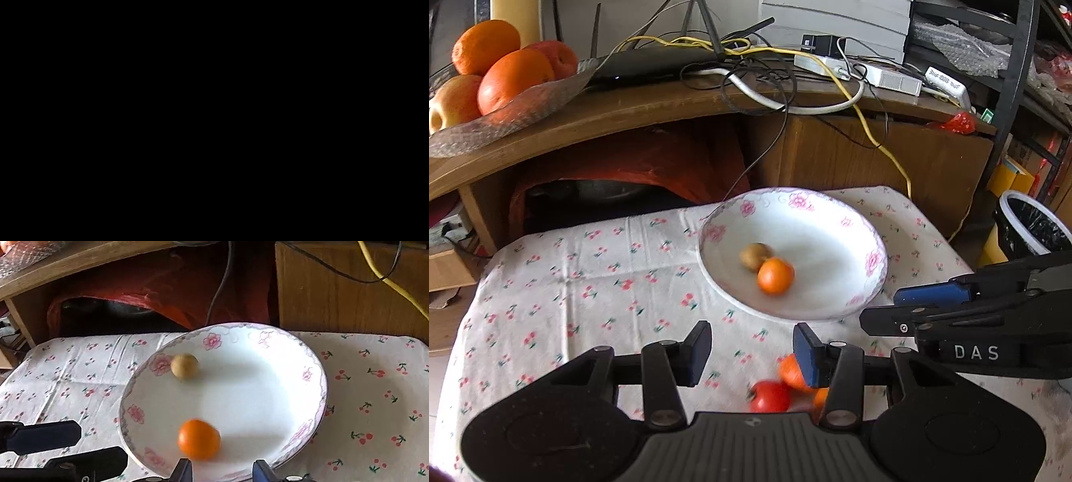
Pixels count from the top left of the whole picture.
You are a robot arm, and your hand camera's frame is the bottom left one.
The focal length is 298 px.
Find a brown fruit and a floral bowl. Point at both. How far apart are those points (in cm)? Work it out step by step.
Brown fruit: at (184, 366), depth ≈ 27.9 cm
Floral bowl: at (301, 369), depth ≈ 24.4 cm
Offset across the image ≈ 10.3 cm
Depth offset = 27.9 - 24.4 = 3.5 cm
Distance = sqrt(offset across the image^2 + depth offset^2) = sqrt(10.3^2 + 3.5^2) = 10.9 cm
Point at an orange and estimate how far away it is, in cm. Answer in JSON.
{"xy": [199, 439], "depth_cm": 21.4}
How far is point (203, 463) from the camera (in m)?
0.22
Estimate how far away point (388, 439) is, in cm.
20.4
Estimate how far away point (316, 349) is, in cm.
27.8
